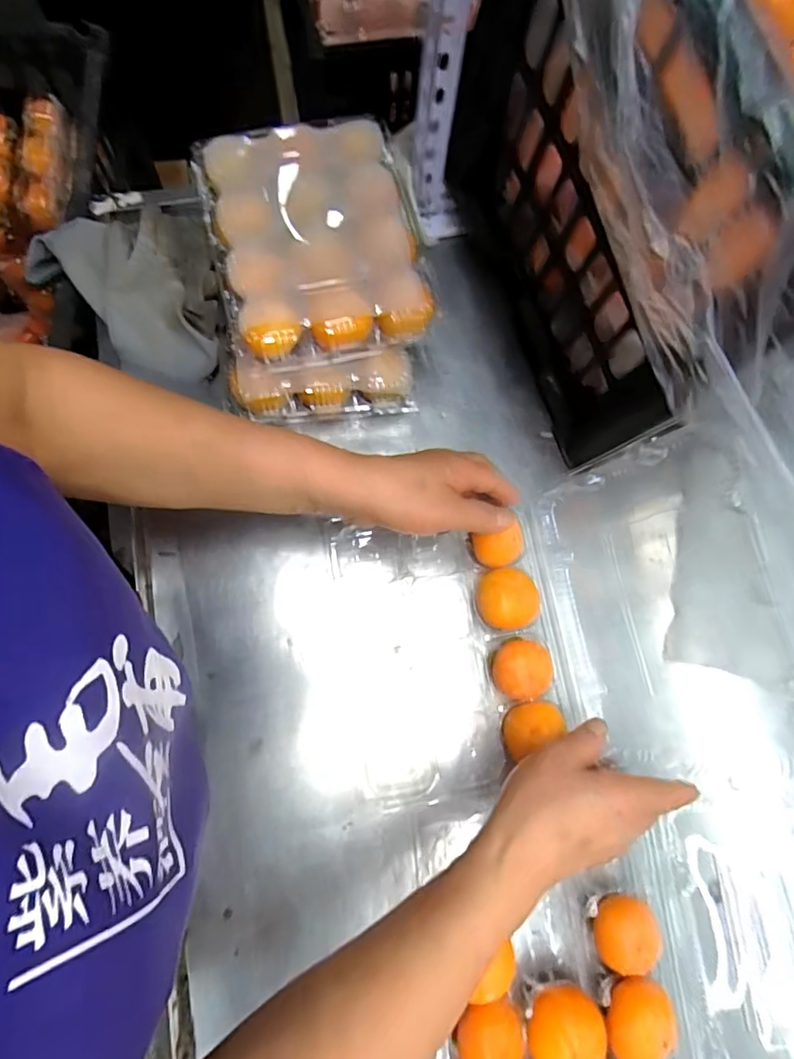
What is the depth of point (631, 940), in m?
0.366
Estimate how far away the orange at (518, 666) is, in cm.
42.9
